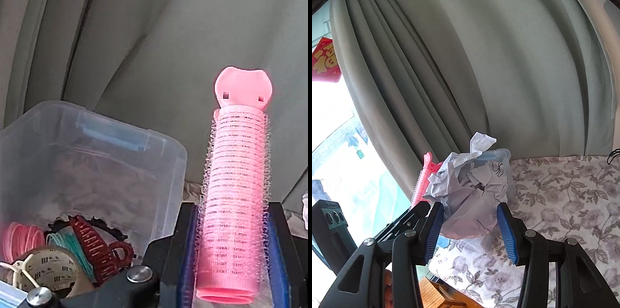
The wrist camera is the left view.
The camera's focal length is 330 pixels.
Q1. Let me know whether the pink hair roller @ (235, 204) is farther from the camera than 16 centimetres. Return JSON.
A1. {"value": false}

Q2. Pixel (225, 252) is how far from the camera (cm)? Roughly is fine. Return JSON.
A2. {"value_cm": 10}

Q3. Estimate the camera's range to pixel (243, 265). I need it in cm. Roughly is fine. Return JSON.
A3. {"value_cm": 10}

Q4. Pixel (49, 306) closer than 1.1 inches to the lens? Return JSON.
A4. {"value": false}

